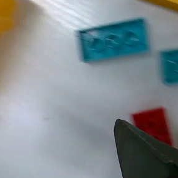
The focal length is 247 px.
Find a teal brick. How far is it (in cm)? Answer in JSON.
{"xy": [113, 40], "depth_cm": 23.1}
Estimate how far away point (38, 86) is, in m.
0.278
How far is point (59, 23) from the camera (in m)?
0.259
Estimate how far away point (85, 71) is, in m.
0.263
